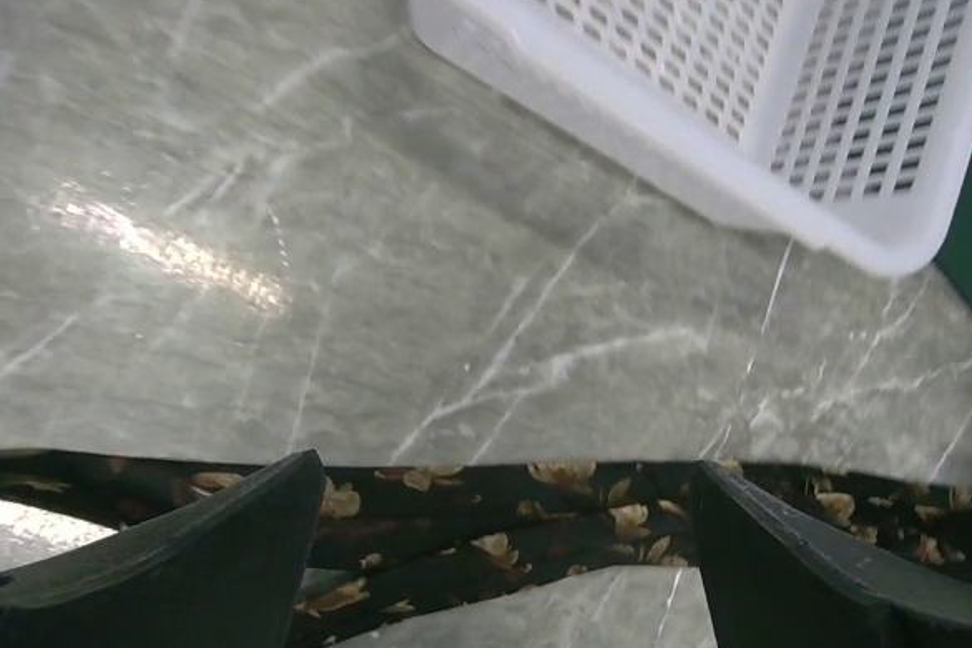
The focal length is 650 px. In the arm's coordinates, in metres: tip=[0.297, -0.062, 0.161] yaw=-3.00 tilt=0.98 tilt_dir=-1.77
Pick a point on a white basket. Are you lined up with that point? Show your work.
White basket: at (814, 115)
Where the gripper would land if lowered vertically: (364, 436)
Error right in the image ~ 0.215 m
Error up in the image ~ 0.165 m
Image right, in the arm's axes = (cos(yaw), sin(yaw)) = (cos(-3.00), sin(-3.00)) = (-0.990, -0.141)
Image up, in the arm's axes = (-sin(yaw), cos(yaw)) = (0.141, -0.990)
Move = error right * image right + error up * image up = 0.215 * (-0.990, -0.141) + 0.165 * (0.141, -0.990) = (-0.190, -0.194) m
Target = tip + move = (0.297, -0.062) + (-0.190, -0.194) = (0.107, -0.256) m
Distance to move = sqrt((-0.190)**2 + (-0.194)**2) = 0.272 m
Lined up (within 0.02 m)? 0.272 >= 0.02, so no
